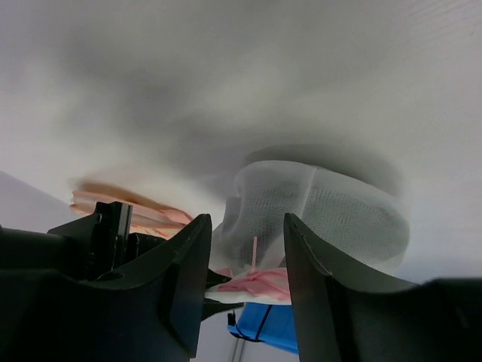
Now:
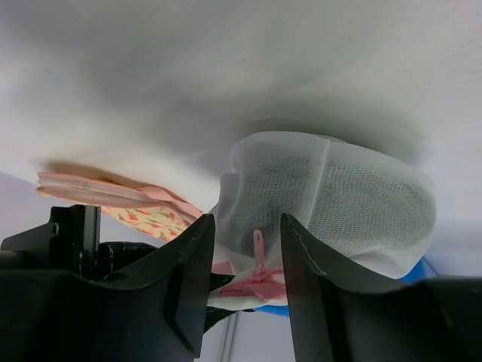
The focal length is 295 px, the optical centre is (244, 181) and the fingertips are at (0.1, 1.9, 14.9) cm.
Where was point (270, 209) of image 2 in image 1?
[265, 223]
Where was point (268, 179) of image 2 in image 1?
[264, 198]
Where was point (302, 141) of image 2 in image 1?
[293, 168]
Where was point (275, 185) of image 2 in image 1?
[269, 204]
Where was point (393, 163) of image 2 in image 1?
[370, 189]
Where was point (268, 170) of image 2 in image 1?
[265, 191]
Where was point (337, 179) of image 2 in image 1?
[320, 199]
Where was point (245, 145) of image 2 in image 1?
[247, 171]
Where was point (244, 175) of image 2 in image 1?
[245, 195]
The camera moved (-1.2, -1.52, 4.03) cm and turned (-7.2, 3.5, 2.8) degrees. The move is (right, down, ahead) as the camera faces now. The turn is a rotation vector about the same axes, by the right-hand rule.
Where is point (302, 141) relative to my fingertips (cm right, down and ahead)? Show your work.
Same point in image 1: (293, 168)
Lens distortion: small
Corrected for the turn = (293, 168) rotated by (7.2, -3.5, -2.8) degrees = (274, 129)
Parallax in x = 274 - 302 = -28 px
Pixels from centre = 274 - 244 = 30 px
Depth = (focal length · move right - pixels from centre · move ahead) / parallax = (295 · (-1.2) - 30 · 4.03) / (-28) = (-354 - 120.9) / (-28) = -474.9 / (-28) = 17.0 cm
Right of the camera = (x - centre x) · depth / focal length = (302 - 244) · 17.0 / 295 = 3.3 cm
Down from the camera = (y - centre y) · depth / focal length = (141 - 181) · 17.0 / 295 = -2.3 cm
Offset = (right, down, depth) - fingertips = (3.3, -2.3, 17.0) - (0.1, 1.9, 14.9) = (3.2, -4.2, 2.1) cm
If I closed now, would that point be between the fingertips? no
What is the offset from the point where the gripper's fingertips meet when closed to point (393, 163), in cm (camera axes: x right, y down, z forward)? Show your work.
Same point in image 1: (370, 189)
Lens distortion: small
Corrected for the turn = (370, 189) rotated by (7.2, -3.5, -2.8) degrees = (349, 146)
Parallax in x = 349 - 393 = -44 px
Pixels from centre = 349 - 244 = 105 px
Depth = (focal length · move right - pixels from centre · move ahead) / parallax = (295 · (-1.2) - 105 · 4.03) / (-44) = (-354 - 423.15) / (-44) = -777.15 / (-44) = 17.7 cm
Right of the camera = (x - centre x) · depth / focal length = (393 - 244) · 17.7 / 295 = 8.9 cm
Down from the camera = (y - centre y) · depth / focal length = (163 - 181) · 17.7 / 295 = -1.1 cm
Offset = (right, down, depth) - fingertips = (8.9, -1.1, 17.7) - (0.1, 1.9, 14.9) = (8.8, -3.0, 2.8) cm
If I closed now, would that point be between the fingertips? no
